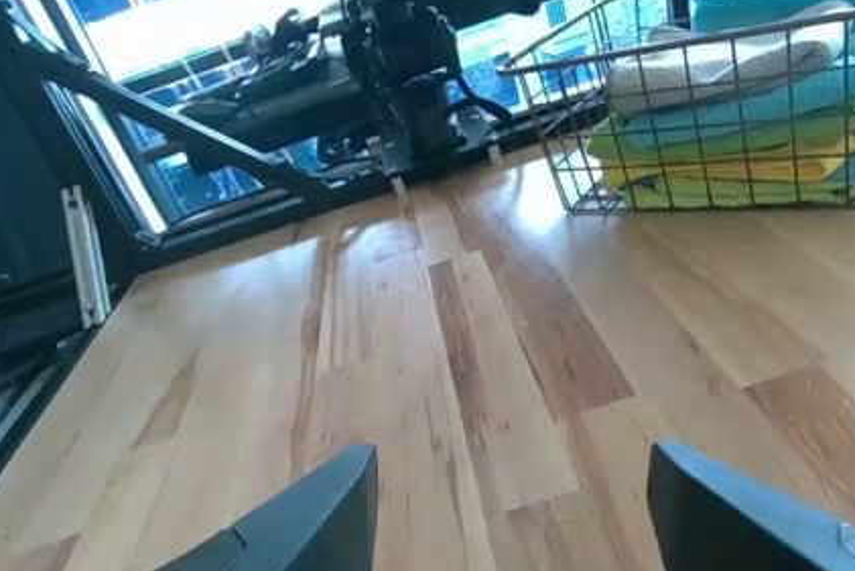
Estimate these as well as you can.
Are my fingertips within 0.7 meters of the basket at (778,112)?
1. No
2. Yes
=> 2
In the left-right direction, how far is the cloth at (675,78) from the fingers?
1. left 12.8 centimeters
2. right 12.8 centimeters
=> 2
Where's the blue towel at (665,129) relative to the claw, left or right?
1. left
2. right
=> 2
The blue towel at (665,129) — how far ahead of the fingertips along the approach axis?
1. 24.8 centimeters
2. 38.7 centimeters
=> 2
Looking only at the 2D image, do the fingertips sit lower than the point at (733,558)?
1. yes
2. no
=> 2
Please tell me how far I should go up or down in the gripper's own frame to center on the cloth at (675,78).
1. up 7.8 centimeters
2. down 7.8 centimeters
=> 1
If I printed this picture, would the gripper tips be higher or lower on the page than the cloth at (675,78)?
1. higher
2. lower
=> 2
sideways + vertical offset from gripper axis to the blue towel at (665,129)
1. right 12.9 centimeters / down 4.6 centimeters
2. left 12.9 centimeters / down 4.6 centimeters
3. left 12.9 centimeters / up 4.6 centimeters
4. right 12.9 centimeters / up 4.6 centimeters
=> 4
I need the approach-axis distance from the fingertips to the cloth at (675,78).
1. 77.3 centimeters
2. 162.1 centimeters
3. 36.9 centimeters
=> 3
